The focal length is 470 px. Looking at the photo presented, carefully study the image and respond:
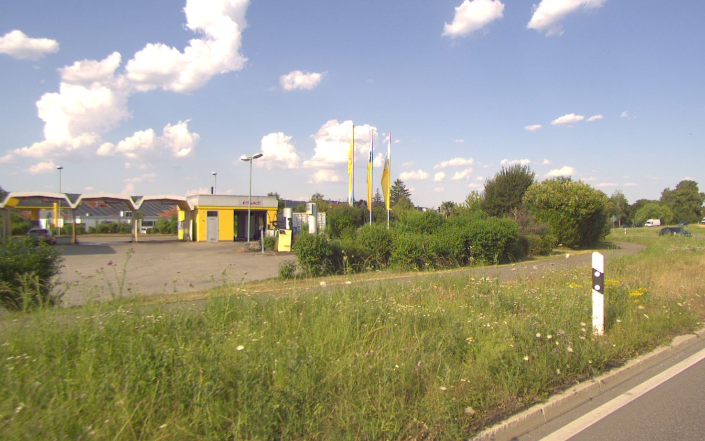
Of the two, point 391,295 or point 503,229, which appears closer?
point 391,295

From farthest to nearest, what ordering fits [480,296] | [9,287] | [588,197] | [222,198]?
[222,198], [588,197], [9,287], [480,296]

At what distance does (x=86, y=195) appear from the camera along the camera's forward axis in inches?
1629

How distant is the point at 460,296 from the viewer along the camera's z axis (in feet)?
23.4

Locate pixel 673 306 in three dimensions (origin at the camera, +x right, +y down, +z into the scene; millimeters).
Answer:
(4745, 1219, 6818)

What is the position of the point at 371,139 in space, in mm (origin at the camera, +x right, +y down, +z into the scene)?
(1576, -6278, 38525)

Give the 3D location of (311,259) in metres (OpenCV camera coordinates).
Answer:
(-1.15, 1.07, 13.48)

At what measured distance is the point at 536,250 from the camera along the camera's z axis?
21734 mm

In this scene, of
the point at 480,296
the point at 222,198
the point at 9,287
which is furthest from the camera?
the point at 222,198

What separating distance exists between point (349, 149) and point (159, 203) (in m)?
21.1

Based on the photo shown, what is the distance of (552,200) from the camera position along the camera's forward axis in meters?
26.4

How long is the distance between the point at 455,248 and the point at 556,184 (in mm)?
13176

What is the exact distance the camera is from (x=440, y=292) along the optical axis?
7607 millimetres

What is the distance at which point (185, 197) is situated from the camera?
51.0m

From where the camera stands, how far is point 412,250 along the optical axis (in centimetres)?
1538

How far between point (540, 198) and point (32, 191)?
38.8 metres

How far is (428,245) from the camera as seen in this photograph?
15.8 meters

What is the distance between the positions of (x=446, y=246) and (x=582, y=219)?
13926mm

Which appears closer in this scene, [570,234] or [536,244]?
[536,244]

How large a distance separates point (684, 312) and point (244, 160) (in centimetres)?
2769

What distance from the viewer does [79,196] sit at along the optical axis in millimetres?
41108

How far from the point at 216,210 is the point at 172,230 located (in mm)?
21281

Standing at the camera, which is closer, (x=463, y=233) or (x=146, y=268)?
(x=463, y=233)
